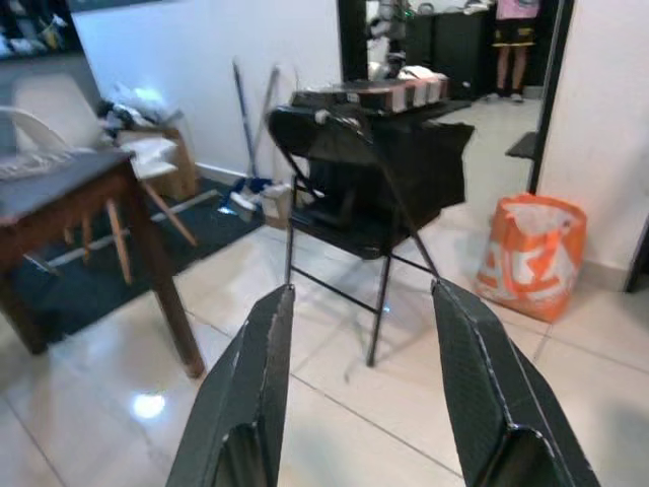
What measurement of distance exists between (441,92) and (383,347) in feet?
2.498

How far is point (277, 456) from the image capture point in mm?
94

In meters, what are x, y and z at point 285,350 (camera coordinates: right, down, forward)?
(-0.010, 0.025, 0.097)

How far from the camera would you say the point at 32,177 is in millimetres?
876

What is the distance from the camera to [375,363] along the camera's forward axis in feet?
3.879

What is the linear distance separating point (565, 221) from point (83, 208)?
53.33 inches

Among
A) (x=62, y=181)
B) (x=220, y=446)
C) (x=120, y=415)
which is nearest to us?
(x=220, y=446)

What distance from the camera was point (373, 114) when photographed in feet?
3.471

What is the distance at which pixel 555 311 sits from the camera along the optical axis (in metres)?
1.268

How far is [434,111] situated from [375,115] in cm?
19.0

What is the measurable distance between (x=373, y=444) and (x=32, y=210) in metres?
0.865

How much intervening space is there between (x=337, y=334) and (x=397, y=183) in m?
0.521

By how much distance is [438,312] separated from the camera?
0.111 meters

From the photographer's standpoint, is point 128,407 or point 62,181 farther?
point 128,407

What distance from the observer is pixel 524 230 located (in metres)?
1.332

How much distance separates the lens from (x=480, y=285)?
4.665 feet

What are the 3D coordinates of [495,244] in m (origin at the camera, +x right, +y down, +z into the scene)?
(0.553, 0.004, 1.355)

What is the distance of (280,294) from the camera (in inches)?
4.54

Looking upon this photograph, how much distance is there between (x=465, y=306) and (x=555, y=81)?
142.6 centimetres

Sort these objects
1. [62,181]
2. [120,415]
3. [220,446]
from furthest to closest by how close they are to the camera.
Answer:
[120,415] → [62,181] → [220,446]

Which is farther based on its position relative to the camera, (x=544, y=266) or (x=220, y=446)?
(x=544, y=266)

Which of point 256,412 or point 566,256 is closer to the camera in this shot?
point 256,412

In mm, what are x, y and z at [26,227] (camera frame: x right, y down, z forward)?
(-531, -27, 729)
